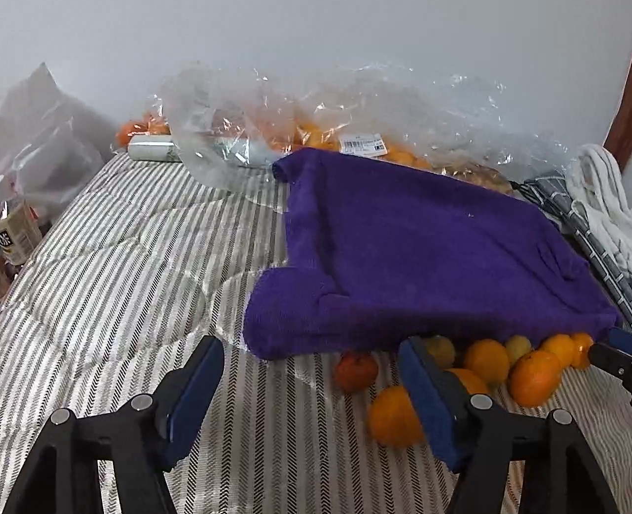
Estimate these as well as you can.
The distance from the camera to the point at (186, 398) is 7.1 cm.
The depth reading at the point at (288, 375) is 15.9 cm.
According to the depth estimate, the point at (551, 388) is 14.1 cm from the camera.
